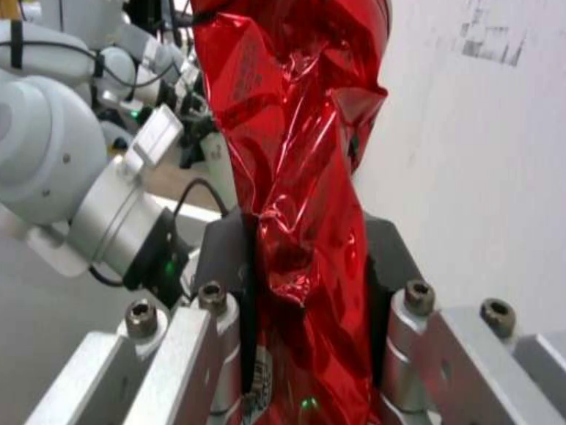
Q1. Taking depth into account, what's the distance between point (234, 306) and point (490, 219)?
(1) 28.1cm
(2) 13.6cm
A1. (1) 28.1cm

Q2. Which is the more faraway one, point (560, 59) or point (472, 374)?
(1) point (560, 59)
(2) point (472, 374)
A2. (1) point (560, 59)

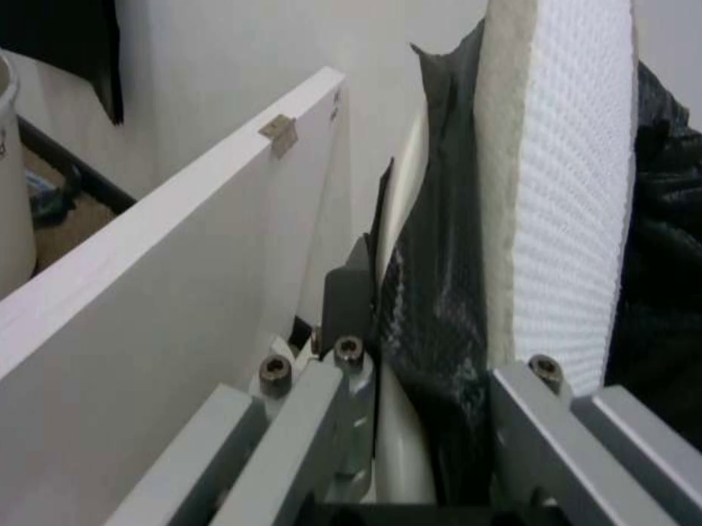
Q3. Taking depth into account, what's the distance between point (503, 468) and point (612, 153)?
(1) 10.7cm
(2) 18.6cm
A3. (1) 10.7cm

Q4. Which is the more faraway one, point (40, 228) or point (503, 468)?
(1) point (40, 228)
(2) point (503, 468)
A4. (1) point (40, 228)

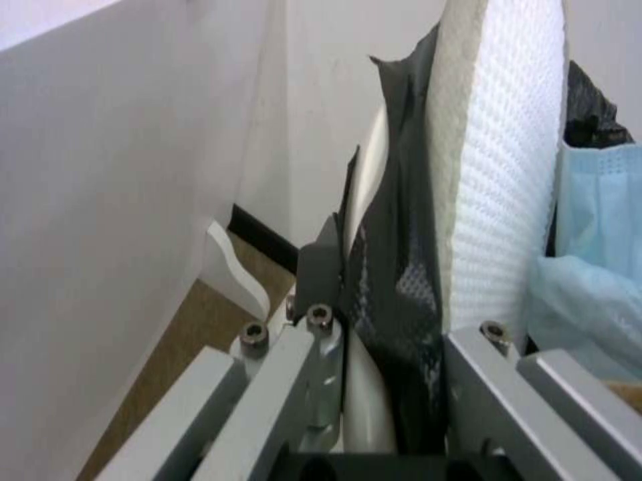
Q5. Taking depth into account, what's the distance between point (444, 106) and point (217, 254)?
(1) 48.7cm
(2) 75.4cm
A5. (1) 48.7cm

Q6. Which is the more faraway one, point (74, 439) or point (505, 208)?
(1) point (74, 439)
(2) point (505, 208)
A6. (1) point (74, 439)

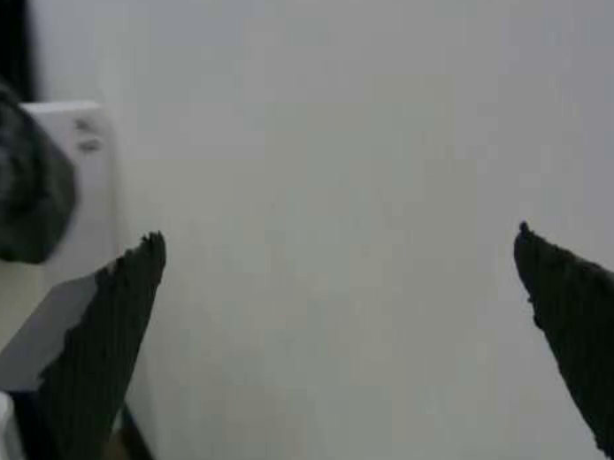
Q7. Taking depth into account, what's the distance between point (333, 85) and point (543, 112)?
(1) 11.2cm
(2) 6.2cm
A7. (1) 11.2cm

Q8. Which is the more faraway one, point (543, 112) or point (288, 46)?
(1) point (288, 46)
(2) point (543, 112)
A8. (1) point (288, 46)

